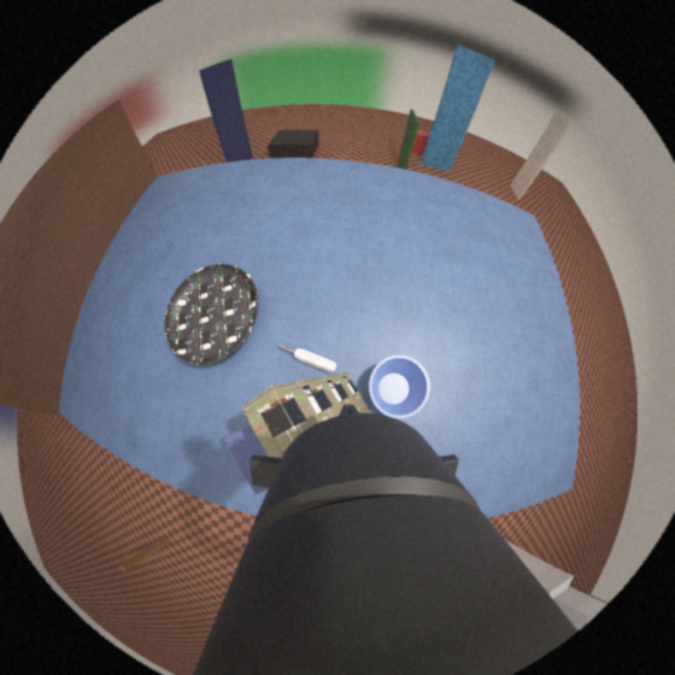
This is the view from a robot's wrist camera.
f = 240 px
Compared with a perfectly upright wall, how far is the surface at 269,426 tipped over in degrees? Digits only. 66
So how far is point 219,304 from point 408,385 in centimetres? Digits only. 39.3
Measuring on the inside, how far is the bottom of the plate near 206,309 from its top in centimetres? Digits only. 2.2
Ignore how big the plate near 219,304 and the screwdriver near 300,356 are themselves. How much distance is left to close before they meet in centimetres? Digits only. 5.6
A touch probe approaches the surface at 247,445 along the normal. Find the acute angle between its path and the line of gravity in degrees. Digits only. 0
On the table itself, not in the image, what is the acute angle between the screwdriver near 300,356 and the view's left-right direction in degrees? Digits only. 22
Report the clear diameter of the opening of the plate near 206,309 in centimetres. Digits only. 20.8
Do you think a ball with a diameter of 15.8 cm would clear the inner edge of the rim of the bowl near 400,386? No
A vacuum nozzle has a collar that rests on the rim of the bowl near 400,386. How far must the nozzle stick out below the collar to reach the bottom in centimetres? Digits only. 4.0
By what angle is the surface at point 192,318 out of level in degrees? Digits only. 0
